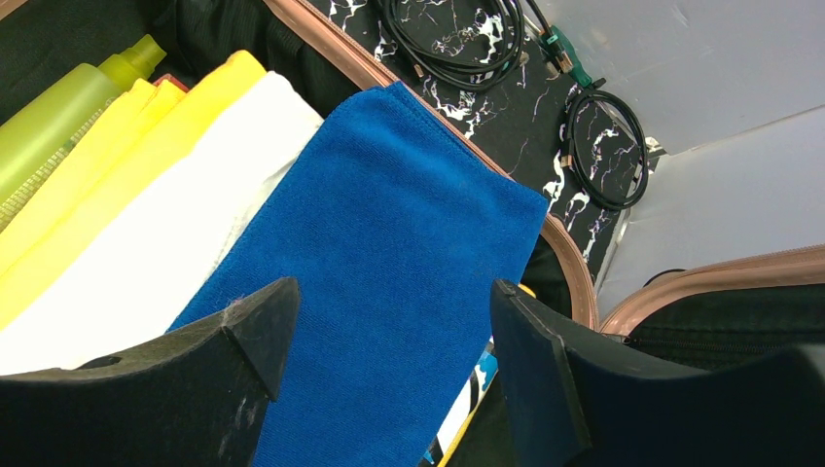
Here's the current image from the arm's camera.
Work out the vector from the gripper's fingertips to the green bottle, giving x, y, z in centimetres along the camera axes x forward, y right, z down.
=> [7.2, -19.0, -7.3]
